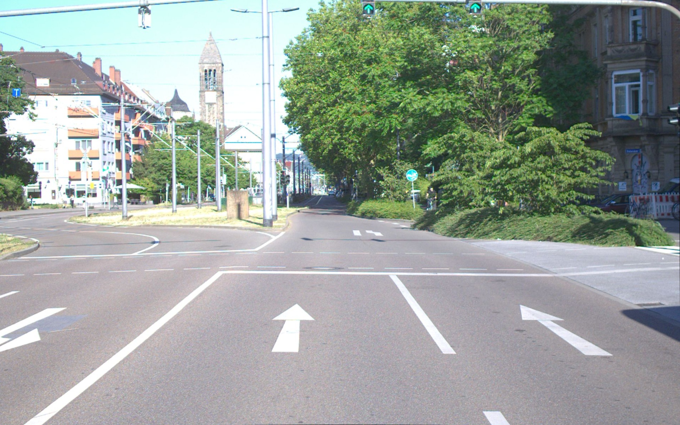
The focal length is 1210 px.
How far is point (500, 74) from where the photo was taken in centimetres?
6611

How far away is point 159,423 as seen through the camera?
800cm

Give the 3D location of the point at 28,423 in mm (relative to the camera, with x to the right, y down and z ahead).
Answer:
(-2039, 1409, 8001)

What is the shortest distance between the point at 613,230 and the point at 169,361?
2177cm

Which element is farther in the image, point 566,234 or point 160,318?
point 566,234

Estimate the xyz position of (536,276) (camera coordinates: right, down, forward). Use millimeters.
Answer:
(3462, 1185, 21118)

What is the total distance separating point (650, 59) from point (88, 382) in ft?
186

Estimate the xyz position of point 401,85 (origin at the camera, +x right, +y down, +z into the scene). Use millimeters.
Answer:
(3569, -6781, 67678)

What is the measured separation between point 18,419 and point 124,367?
2.31 m

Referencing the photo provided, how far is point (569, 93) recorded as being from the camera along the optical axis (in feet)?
213

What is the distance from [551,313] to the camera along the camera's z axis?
15.2 m

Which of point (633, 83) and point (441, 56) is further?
point (441, 56)

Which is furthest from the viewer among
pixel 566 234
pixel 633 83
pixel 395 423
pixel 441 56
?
pixel 441 56

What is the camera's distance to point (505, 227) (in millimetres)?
37624

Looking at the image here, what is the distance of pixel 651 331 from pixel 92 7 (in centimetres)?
1595

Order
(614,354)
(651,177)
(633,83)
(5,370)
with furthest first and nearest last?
(633,83) > (651,177) > (614,354) > (5,370)

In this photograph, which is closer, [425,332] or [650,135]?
[425,332]

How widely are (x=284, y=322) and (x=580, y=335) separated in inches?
132

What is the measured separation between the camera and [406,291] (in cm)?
1792

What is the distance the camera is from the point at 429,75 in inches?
2698

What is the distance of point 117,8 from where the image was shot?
1009 inches

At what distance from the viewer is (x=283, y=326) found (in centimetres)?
1351

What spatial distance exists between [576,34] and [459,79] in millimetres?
7697
